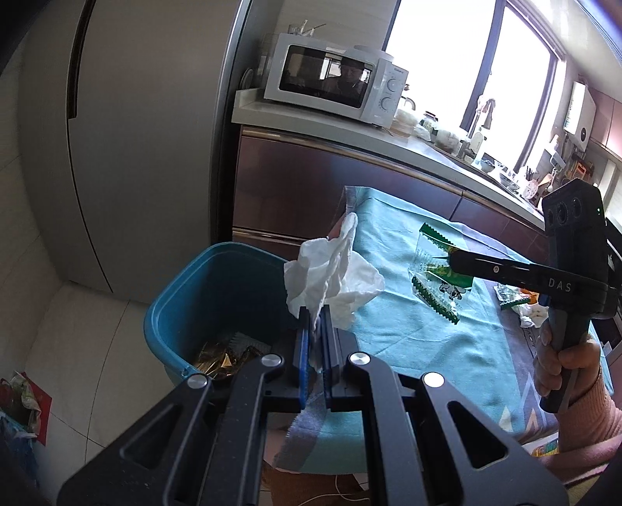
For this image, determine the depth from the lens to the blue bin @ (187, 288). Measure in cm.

I'd say 27.9cm.

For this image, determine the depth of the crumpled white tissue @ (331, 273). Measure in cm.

I'd say 12.8cm.

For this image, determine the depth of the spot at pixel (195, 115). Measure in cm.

I'd say 41.7cm.

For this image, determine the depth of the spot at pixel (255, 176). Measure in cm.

I'd say 62.8cm.

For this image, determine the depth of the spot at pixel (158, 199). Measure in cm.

I'd say 54.2cm.

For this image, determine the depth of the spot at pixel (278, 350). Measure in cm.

I'd say 8.9cm.

